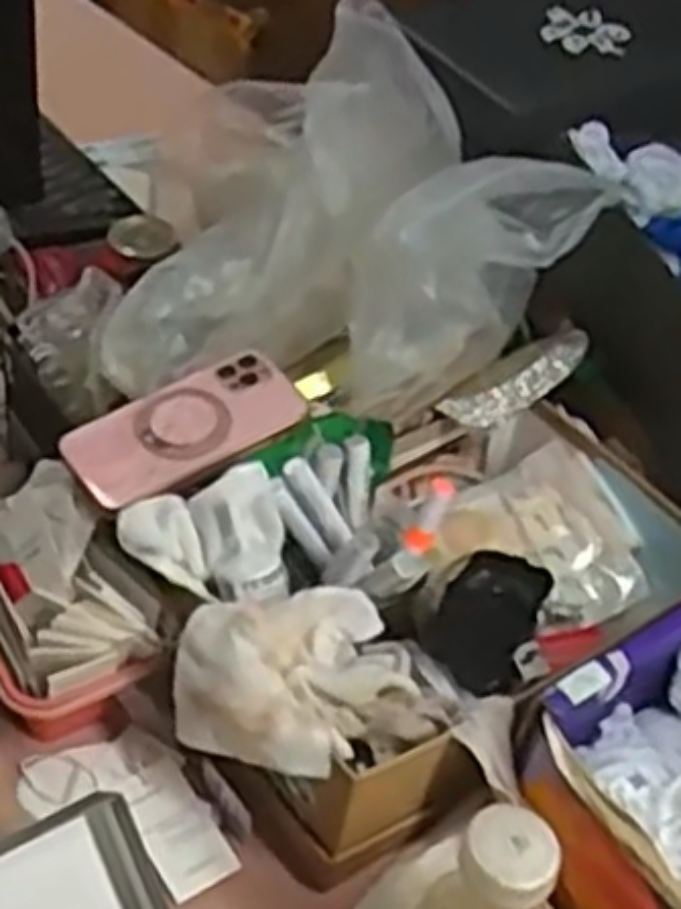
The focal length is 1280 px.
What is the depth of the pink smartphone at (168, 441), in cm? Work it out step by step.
Edge pixels: (80, 484), (291, 381)
True size parallel to the image plane ≈ 14.5 cm
Size in pixels = sqrt((291 - 80)^2 + (484 - 381)^2) = 235 px
Distance from the camera = focal length * true size / size in pixels = 1280 * 14.5 / 235 = 79.0 cm
